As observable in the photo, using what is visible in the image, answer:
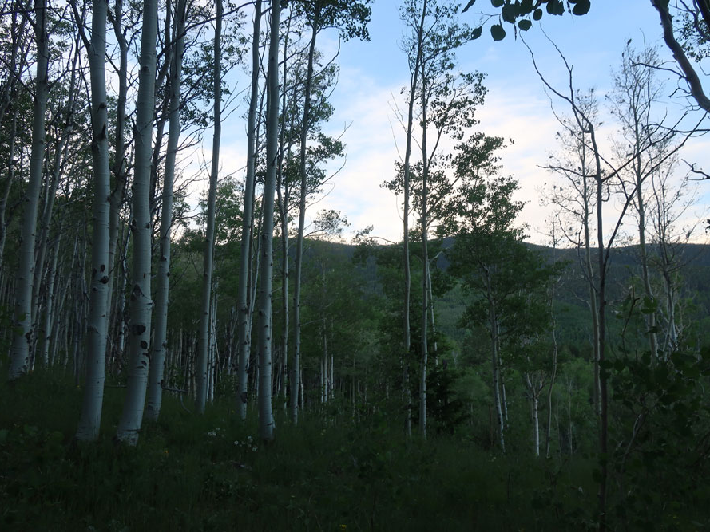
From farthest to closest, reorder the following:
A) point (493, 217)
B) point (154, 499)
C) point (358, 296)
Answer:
1. point (358, 296)
2. point (493, 217)
3. point (154, 499)

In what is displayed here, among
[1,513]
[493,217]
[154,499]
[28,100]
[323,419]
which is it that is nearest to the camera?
[1,513]

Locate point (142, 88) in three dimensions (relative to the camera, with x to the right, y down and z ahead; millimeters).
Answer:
(-2426, -2035, 5281)

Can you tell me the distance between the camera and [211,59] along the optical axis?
36.1 feet

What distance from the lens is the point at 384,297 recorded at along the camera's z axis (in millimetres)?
32397

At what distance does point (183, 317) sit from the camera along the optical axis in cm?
2850

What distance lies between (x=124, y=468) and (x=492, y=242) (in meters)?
14.8

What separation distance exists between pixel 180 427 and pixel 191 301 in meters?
23.9

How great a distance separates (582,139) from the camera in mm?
3252

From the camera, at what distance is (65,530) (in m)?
3.04

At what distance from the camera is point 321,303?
83.2 ft

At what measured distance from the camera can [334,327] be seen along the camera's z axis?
95.7ft

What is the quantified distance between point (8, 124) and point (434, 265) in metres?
15.5

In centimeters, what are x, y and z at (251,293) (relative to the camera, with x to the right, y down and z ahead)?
(-316, 85, 1408)

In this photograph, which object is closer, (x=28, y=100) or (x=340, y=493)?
(x=340, y=493)

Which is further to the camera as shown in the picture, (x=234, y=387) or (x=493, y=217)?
(x=493, y=217)

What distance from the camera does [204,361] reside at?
28.2 ft

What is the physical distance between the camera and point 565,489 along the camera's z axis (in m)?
4.62

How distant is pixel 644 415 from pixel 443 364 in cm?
1478

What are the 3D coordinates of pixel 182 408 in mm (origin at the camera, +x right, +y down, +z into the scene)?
(-2981, 2473, 7991)

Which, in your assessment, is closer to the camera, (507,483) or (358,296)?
(507,483)

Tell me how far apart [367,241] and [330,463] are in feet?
40.7

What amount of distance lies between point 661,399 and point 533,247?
55.6ft
